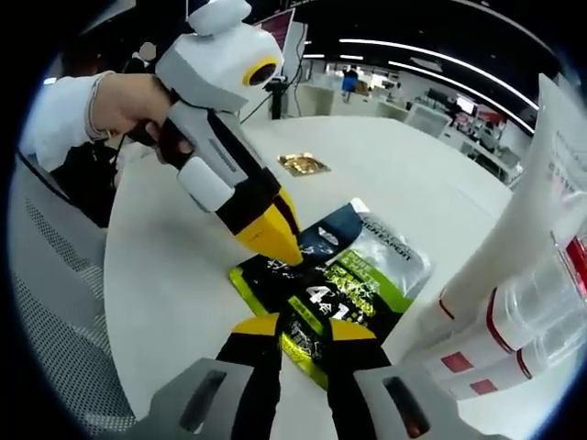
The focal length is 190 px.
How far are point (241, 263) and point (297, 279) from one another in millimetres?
47

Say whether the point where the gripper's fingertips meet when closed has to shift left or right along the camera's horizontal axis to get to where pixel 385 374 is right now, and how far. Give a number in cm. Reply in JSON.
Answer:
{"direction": "right", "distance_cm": 1.7}

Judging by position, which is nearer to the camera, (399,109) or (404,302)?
(404,302)

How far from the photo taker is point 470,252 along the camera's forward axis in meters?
0.184

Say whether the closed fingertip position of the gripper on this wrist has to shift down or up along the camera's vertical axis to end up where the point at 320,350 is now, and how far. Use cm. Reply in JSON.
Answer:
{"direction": "down", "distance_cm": 2.3}

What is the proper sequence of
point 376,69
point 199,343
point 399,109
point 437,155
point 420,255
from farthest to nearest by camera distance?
point 376,69
point 399,109
point 437,155
point 420,255
point 199,343

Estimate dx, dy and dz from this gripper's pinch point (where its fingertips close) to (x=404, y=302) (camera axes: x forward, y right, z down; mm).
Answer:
(5, 68, 4)

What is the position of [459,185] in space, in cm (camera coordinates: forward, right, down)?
(33.9, 36.0, -10.0)

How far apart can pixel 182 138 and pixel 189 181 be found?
2.5cm

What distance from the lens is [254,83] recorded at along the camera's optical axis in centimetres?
10.4

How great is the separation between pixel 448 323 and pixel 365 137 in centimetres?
48.4

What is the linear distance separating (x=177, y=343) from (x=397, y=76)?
572.4 cm

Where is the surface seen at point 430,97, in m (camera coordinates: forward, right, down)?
(3.134, 3.046, -3.166)

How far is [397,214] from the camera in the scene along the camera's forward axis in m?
0.223

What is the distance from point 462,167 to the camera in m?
0.473

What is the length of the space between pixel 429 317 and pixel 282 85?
670 mm

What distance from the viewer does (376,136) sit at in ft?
1.623

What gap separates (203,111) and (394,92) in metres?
5.468

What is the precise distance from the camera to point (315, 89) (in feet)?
9.462

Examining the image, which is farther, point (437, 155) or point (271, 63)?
point (437, 155)

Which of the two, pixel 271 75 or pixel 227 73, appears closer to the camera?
pixel 227 73

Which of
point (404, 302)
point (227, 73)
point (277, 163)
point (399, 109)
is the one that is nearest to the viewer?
point (227, 73)

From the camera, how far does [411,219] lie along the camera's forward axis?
0.716 ft

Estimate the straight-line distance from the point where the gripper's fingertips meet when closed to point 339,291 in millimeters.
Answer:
20

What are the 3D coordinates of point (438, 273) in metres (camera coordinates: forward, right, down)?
(0.157, 0.135, 0.045)

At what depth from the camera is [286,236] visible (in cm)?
12.2

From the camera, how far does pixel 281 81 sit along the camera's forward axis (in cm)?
44.0
